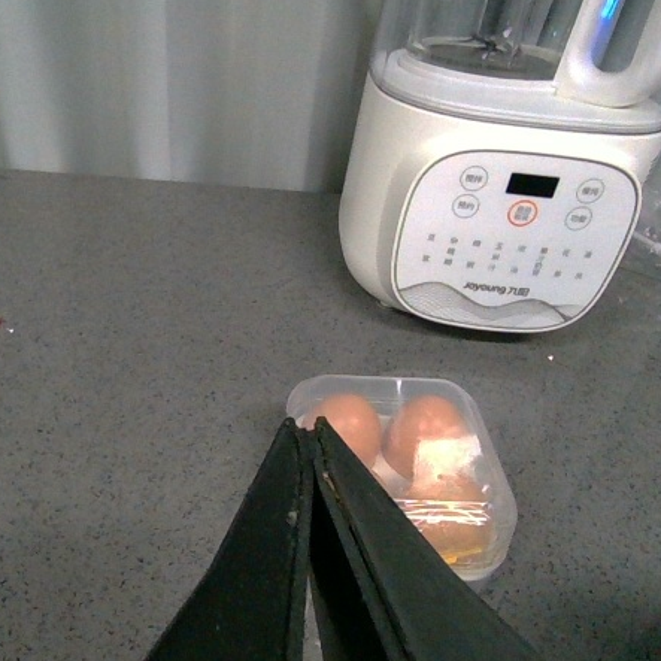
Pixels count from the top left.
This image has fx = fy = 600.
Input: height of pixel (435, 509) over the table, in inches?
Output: It's 2.2 inches up.
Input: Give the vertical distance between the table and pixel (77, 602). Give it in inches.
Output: It's 0.0 inches up.
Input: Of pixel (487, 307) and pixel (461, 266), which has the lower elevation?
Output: Pixel (487, 307) is lower.
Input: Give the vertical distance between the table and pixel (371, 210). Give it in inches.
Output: It's 3.5 inches up.
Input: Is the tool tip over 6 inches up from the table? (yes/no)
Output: yes
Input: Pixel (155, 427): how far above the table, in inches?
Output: Its height is 0.0 inches.
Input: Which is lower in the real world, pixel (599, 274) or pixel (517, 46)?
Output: Pixel (599, 274) is lower.
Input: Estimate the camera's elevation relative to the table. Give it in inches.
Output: The camera is at 10.2 inches.
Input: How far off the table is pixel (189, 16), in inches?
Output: Its height is 7.0 inches.
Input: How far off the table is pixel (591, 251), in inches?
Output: It's 3.6 inches up.
